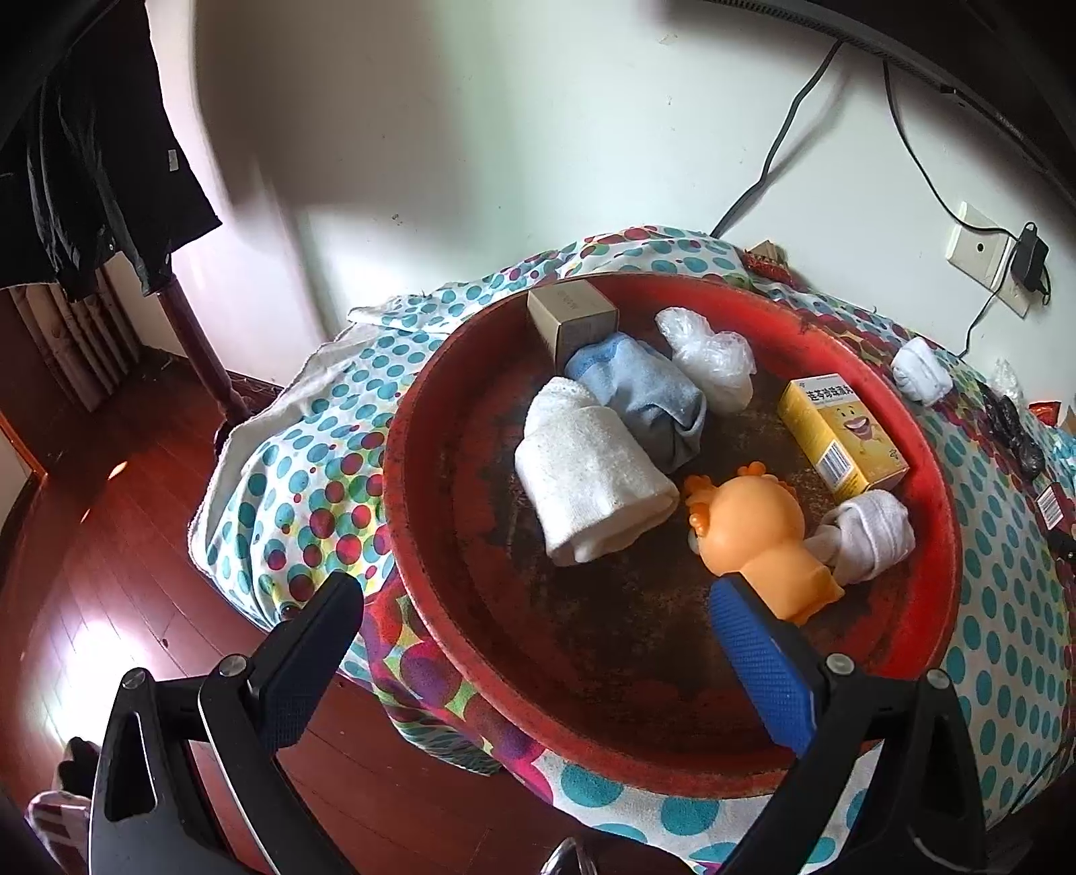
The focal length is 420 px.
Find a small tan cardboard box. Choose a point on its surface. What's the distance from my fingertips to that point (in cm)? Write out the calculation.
Where the fingertips would meet: at (535, 565), depth ≈ 13.1 cm
Small tan cardboard box: at (572, 320), depth ≈ 23.2 cm
Ahead = object depth − fingertip depth = 23.2 − 13.1 = 10.1 cm
Right of the fingertips ≈ 2.1 cm
Down from the fingertips ≈ -11.5 cm
Total distance = √(ahead² + right² + down²) = √(10.1² + 2.1² + (-11.5)²) = 15.4 cm
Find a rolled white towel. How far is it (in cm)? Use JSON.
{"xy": [592, 487], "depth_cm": 15.6}
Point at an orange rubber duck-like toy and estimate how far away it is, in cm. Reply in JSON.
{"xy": [760, 538], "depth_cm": 14.5}
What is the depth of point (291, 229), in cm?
59.6
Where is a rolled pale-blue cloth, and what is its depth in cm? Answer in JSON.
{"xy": [639, 390], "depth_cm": 18.8}
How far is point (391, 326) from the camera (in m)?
0.556
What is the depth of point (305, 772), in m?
0.522
